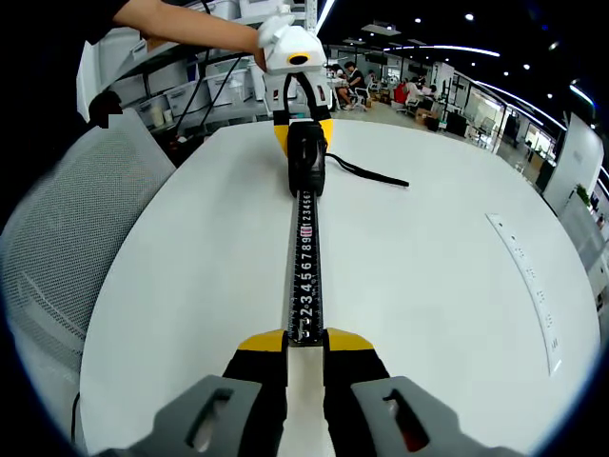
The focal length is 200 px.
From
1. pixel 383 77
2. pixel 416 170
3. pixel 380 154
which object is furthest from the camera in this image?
pixel 383 77

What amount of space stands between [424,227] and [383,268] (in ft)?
0.30

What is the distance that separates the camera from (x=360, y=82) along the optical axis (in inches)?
128.82

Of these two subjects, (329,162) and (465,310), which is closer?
(465,310)

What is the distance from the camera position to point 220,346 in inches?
5.04

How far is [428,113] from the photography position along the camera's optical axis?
3265mm

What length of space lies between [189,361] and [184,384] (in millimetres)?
22

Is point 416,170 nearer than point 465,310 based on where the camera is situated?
No

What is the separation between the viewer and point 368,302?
15.7 centimetres

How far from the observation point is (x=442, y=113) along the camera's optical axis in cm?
318.3

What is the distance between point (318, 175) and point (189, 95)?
1392 mm

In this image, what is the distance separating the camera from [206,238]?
20.5cm

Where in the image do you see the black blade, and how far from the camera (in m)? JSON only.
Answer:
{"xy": [304, 267], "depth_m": 0.161}

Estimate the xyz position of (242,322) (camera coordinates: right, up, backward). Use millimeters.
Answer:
(-52, -69, -143)

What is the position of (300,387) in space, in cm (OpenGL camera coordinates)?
(-0.5, -10.5, -11.0)

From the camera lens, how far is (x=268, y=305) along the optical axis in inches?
6.10

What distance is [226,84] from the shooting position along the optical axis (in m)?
0.92

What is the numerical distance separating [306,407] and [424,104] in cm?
553.1
